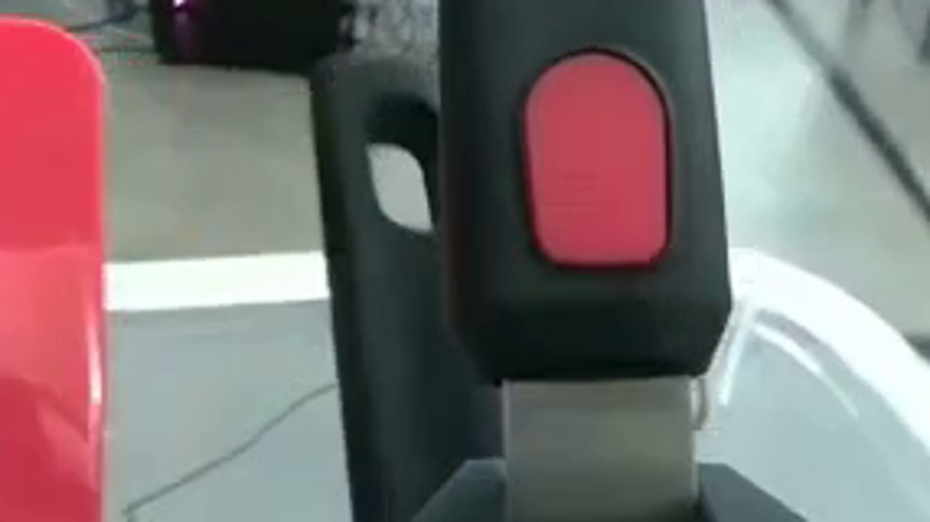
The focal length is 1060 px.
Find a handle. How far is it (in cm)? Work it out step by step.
Location: (582, 190)
Edges: (440, 70), (707, 56)
Size in pixels = √((707 − 440)² + (70 − 56)²) = 267 px
True size ≈ 2.4 cm
Distance = focal length × true size ÷ size in pixels = 1060 × 2.4 ÷ 267 = 9.5 cm
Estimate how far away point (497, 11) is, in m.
0.095
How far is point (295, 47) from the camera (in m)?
2.727
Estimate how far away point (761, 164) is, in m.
2.637
